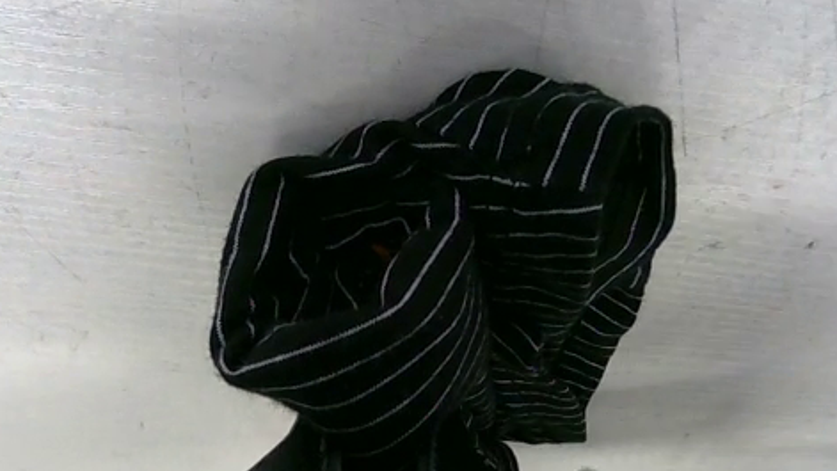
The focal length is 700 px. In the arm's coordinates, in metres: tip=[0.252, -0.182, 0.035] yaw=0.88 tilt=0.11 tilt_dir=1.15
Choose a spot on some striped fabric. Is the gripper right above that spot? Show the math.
Striped fabric: at (427, 271)
Spot straight below the gripper: (390, 304)
Error right in the picture ≈ 0.005 m
Error up in the picture ≈ 0.049 m
Picture right, in the arm's axes = (cos(yaw), sin(yaw)) = (cos(0.88), sin(0.88)) = (0.637, 0.771)
Picture up, in the arm's axes = (-sin(yaw), cos(yaw)) = (-0.771, 0.637)
Move = error right × picture right + error up × picture up = 0.005 × (0.637, 0.771) + 0.049 × (-0.771, 0.637) = (-0.035, 0.035) m
Goal = tip + move = (0.252, -0.182) + (-0.035, 0.035) = (0.217, -0.147) m
Length of the move = √((-0.035)² + 0.035²) = 0.049 m
Lined up (within 0.02 m)? 0.049 ≥ 0.02, so no
